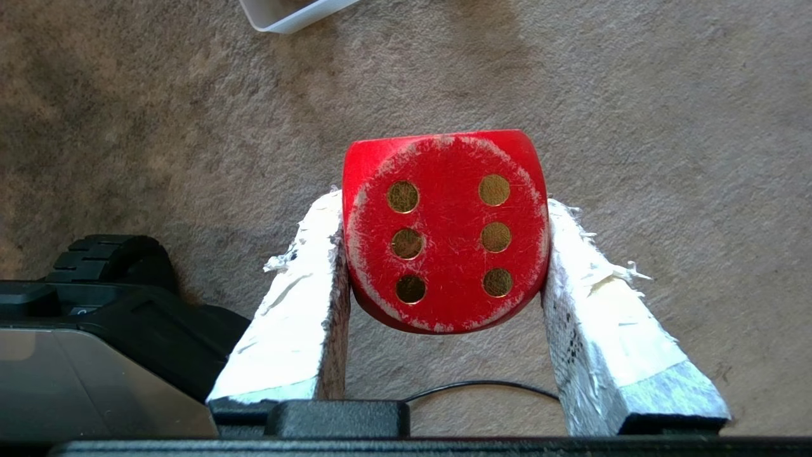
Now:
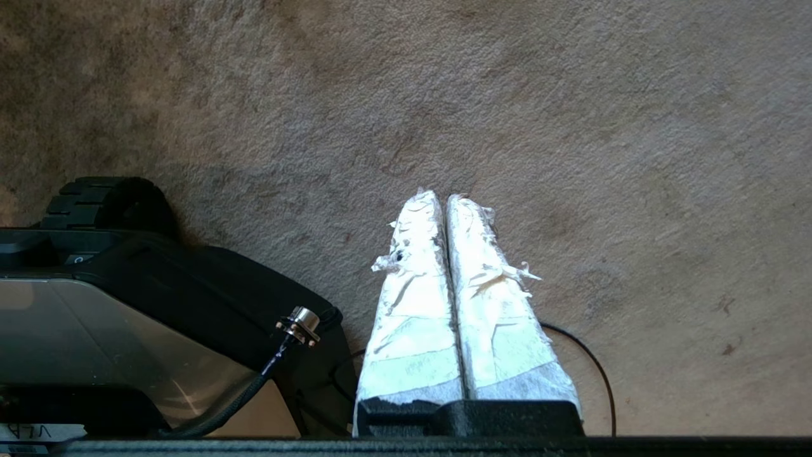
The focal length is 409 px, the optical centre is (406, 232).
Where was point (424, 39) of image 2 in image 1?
[422, 115]
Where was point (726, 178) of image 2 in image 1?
[708, 245]
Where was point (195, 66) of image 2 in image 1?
[210, 135]
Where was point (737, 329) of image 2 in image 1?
[738, 398]
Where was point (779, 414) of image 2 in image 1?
out of view
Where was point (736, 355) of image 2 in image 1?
[741, 428]
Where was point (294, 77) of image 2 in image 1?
[301, 146]
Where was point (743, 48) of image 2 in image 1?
[710, 128]
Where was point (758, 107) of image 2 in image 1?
[730, 180]
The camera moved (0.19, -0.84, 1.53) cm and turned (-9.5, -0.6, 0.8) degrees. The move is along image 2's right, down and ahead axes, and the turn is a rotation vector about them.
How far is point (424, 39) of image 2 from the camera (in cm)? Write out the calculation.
Match in image 1: (422, 115)
Lens distortion: small
Without the rotation = (422, 115) rotated by (9.5, 0.6, -0.8) degrees = (425, 37)
Disparity in y = 37 - 39 = -2 px, too small to triangulate
Depth ≈ 43.2 cm
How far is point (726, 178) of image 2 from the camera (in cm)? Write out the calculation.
Match in image 1: (708, 245)
Lens distortion: small
Without the rotation = (708, 245) rotated by (9.5, 0.6, -0.8) degrees = (717, 172)
Disparity in x = 717 - 726 = -9 px, too small to triangulate
Depth ≈ 49.6 cm
